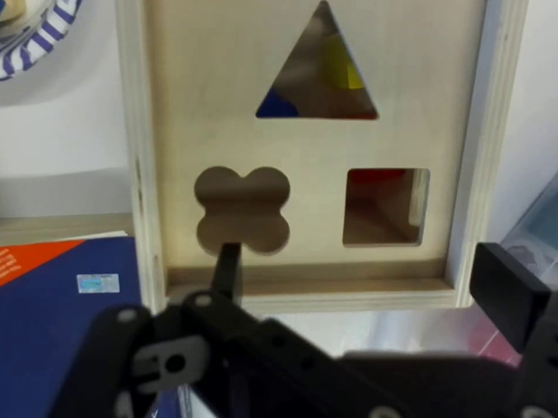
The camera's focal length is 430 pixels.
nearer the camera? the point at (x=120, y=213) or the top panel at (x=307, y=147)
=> the top panel at (x=307, y=147)
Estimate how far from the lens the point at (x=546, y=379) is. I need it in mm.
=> 80 millimeters
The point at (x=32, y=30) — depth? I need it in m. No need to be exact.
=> 0.25 meters
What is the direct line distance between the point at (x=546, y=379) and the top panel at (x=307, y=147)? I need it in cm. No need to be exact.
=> 11 centimeters
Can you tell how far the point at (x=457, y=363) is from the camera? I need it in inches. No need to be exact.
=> 4 inches
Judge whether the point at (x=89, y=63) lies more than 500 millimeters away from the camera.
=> no
